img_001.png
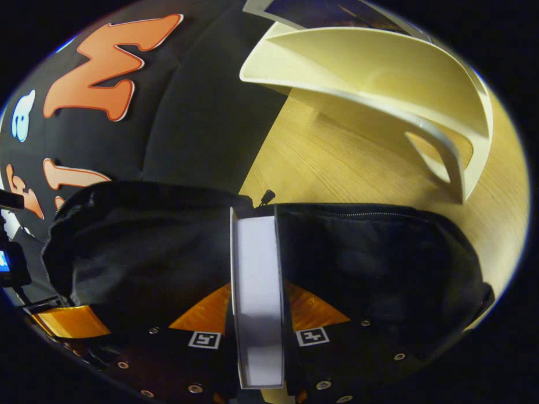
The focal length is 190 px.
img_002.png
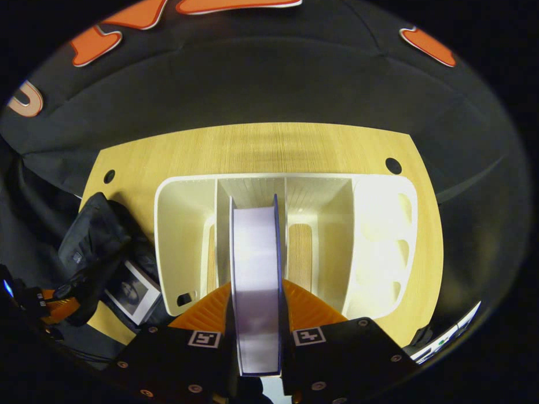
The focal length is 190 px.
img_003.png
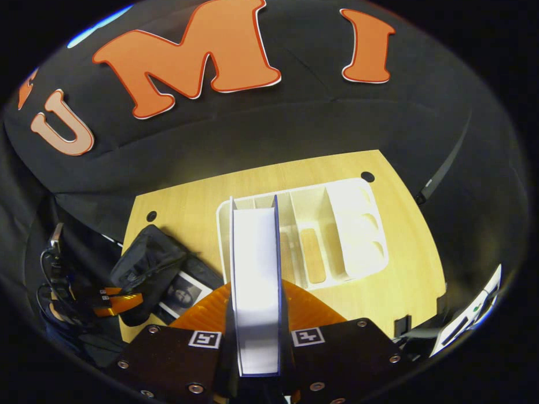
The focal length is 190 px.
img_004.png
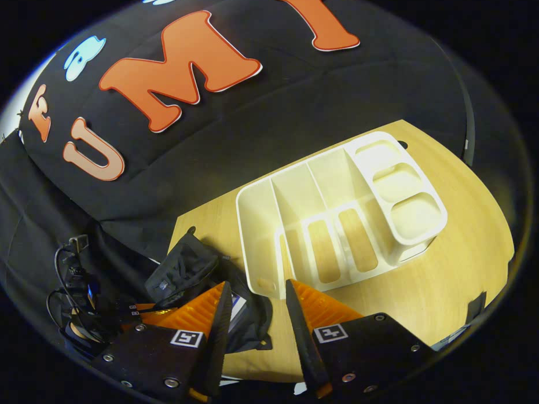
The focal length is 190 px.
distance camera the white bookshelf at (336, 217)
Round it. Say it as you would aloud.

Forty-two centimetres.

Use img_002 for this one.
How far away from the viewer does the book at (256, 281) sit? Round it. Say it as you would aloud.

Twelve centimetres.

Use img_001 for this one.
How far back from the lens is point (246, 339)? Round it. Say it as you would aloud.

Nine centimetres.

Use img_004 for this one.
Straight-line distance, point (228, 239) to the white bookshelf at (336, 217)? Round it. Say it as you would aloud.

Thirty-three centimetres.

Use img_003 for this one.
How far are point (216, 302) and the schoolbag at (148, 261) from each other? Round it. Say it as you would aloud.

Forty-five centimetres.

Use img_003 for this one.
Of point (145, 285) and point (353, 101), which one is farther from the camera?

Point (353, 101).

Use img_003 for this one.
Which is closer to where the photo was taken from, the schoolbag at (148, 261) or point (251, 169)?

The schoolbag at (148, 261).

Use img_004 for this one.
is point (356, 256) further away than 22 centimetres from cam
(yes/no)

Yes.

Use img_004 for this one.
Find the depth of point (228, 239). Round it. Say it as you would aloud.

Fifty-six centimetres.

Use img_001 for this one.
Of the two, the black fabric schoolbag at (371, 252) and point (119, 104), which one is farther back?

Point (119, 104).

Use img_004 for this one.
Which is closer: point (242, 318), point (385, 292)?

Point (385, 292).

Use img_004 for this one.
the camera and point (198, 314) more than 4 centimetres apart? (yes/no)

Yes.

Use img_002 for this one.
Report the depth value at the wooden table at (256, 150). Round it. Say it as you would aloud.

Forty-two centimetres.

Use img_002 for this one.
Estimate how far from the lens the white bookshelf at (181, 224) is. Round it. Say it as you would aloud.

Twenty-seven centimetres.

